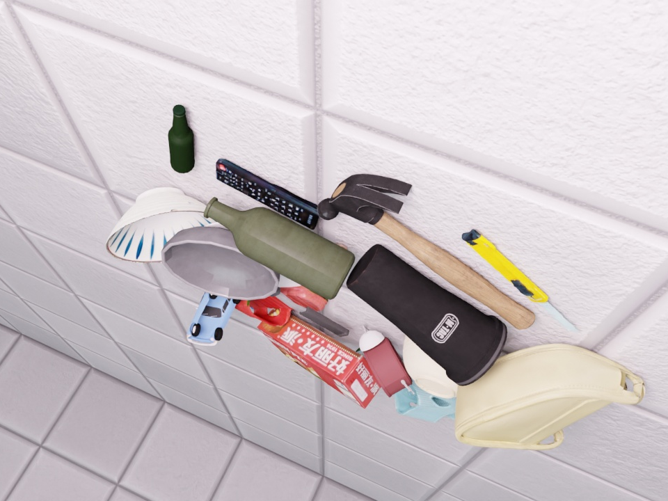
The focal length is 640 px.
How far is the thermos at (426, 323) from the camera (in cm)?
85.8
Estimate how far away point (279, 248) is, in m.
0.82
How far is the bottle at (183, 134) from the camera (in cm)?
80.6
